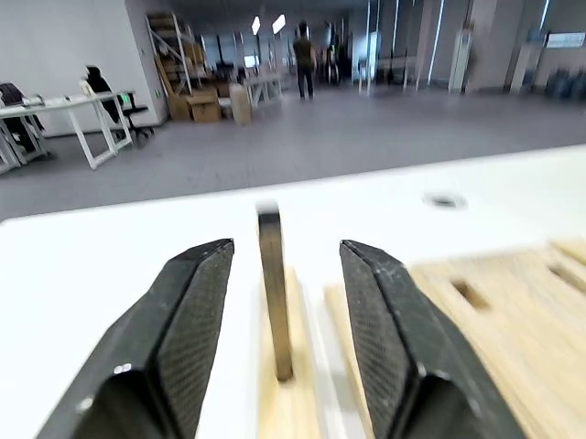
[request] What is the true 3D distance from the spot at (478,202) to the spot at (58,280)?
[reply] about 0.544 m
[request] Estimate the distance that separates the spot at (484,301) and the spot at (21,396).
[reply] about 0.359 m
[request] Depth-wise, the spot at (21,396) or the spot at (211,320): which comes first?
[reply] the spot at (211,320)
[request] Find the real distance, not the image one, between the spot at (503,341) and the spot at (211,320).
[reply] about 0.200 m
[request] Which one is less deep in the scene, the spot at (478,202) or the spot at (515,320)?
[reply] the spot at (515,320)
